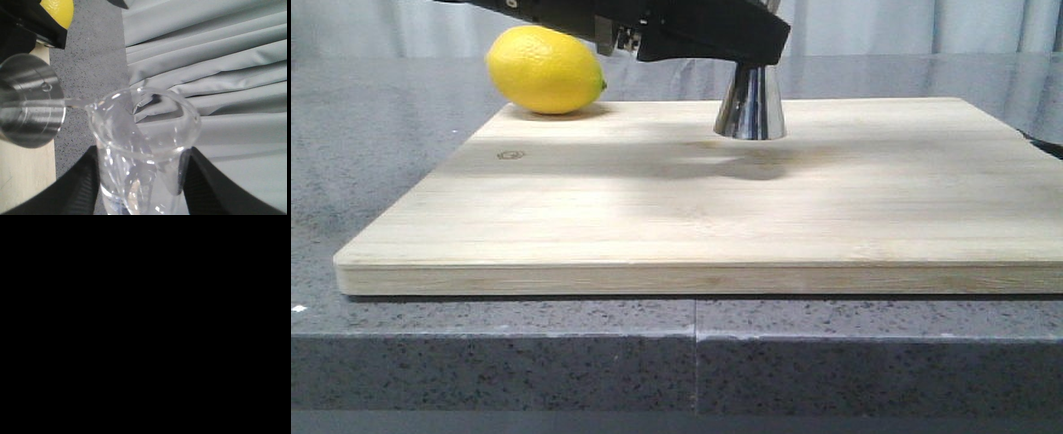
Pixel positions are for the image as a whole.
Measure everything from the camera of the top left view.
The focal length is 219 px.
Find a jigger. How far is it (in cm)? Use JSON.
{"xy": [29, 108], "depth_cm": 10.9}
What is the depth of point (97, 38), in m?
0.505
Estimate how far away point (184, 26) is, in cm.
61.1
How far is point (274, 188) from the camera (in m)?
0.508
